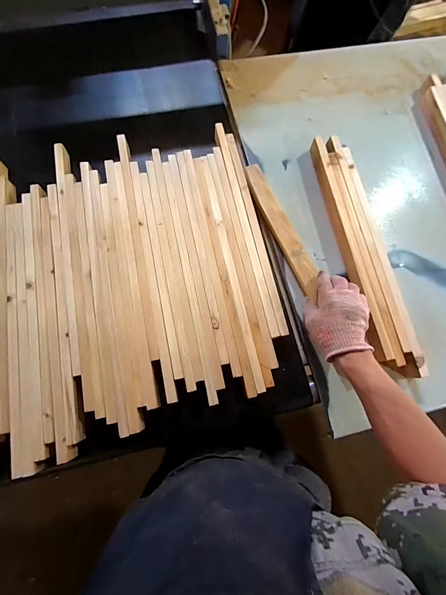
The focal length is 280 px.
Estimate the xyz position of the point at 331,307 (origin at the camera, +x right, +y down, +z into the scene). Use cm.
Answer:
(18.4, 1.7, 47.0)

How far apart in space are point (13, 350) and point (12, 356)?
0.010 meters

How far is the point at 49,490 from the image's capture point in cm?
117.4

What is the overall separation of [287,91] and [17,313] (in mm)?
789

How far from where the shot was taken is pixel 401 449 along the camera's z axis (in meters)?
0.372

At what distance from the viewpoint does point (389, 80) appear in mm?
711

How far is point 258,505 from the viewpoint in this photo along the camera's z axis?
1.049 ft

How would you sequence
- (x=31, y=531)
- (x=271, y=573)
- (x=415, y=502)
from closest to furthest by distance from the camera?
(x=271, y=573) → (x=415, y=502) → (x=31, y=531)

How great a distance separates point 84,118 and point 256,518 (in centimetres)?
87.5

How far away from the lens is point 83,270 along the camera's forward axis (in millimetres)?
525

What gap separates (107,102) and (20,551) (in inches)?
66.17

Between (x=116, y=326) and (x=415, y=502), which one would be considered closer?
(x=415, y=502)

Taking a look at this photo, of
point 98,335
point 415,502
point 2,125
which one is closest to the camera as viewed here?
point 415,502

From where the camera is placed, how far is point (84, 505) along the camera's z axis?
1215 mm

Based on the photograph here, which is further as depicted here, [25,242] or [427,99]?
[427,99]

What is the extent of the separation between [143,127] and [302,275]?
21.59 inches

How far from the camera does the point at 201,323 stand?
50.8 centimetres

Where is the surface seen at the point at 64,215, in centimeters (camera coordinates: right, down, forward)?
(-31.6, -16.4, 55.5)

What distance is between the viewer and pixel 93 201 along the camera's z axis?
0.566 meters

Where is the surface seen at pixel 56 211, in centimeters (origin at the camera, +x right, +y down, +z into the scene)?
(-33.2, -17.1, 55.6)

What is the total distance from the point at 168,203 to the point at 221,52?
0.467m

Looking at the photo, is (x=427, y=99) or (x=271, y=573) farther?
(x=427, y=99)

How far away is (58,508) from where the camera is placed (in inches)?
46.24
